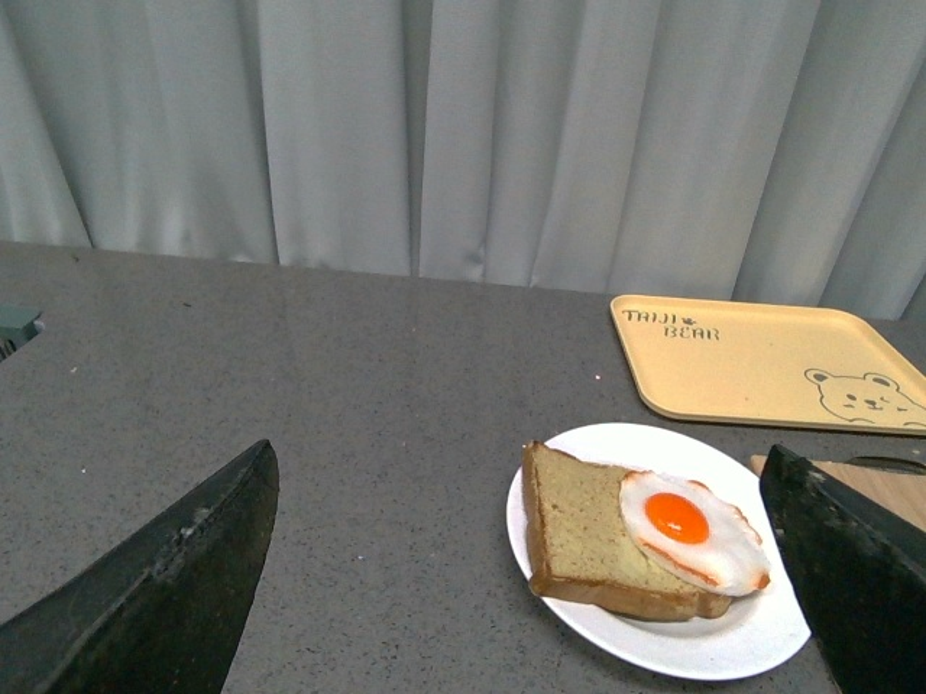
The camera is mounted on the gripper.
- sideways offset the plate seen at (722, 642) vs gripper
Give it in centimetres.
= right 14.1
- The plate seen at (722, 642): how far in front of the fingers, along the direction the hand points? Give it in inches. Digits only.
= 4.9
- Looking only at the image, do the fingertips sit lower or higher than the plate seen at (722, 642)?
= higher
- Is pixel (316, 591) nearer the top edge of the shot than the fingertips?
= no
